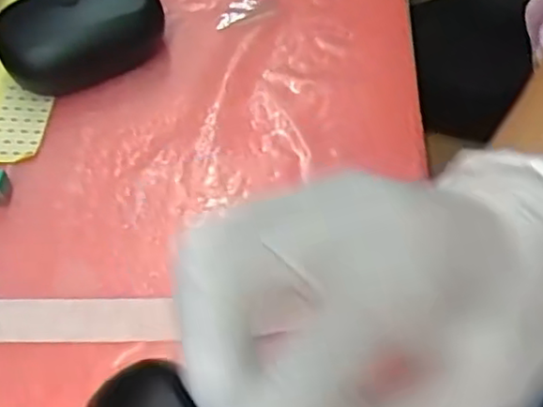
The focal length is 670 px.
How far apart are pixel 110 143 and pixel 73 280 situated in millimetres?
74

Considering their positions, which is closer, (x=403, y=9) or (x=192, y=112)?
(x=192, y=112)

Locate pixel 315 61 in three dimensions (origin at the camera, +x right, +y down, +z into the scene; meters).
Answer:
(0.023, -0.075, 0.353)

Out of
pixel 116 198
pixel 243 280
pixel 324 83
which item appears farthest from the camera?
pixel 324 83

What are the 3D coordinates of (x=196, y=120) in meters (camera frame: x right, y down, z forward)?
(-0.038, -0.042, 0.332)

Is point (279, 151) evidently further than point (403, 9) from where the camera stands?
No

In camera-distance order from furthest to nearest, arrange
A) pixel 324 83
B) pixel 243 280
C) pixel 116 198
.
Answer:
1. pixel 324 83
2. pixel 116 198
3. pixel 243 280

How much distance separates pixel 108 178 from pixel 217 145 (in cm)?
5.5

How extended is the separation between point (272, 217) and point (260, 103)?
17.8cm

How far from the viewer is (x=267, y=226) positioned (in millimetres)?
168

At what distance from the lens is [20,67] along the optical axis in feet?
1.055

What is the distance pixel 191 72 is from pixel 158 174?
0.205ft

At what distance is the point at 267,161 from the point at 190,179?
38 millimetres

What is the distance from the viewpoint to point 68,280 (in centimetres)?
29.1

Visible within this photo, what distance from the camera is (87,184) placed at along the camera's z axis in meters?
0.316

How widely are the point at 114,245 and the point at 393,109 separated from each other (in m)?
0.154

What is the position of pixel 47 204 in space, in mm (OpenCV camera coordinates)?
(-107, 1, 313)

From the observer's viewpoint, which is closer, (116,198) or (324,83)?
(116,198)

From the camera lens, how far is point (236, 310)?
0.529 ft

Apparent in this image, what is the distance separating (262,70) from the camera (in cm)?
35.3

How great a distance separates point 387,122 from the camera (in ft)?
1.108

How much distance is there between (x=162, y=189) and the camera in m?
0.315

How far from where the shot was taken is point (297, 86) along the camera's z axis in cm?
34.6
